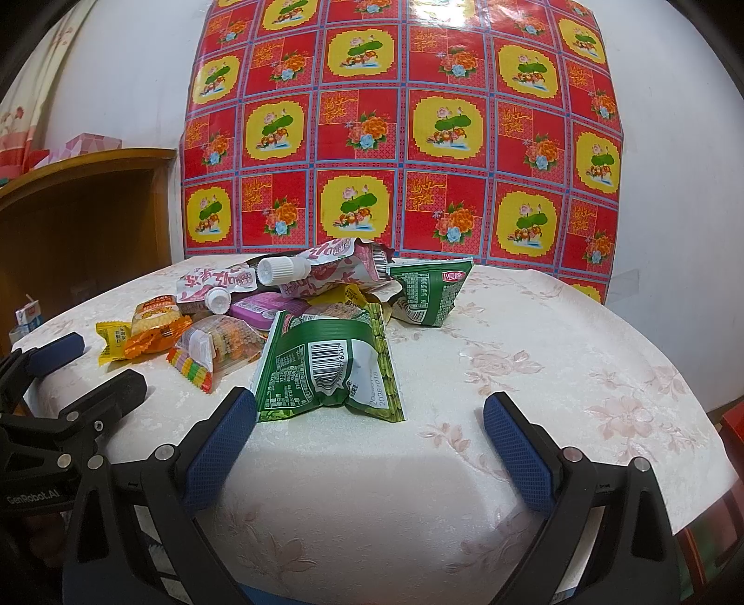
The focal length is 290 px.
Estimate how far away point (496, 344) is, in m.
0.181
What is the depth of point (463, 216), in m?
0.431
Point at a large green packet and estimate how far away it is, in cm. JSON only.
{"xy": [432, 284], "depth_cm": 18.5}
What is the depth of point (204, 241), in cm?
49.2
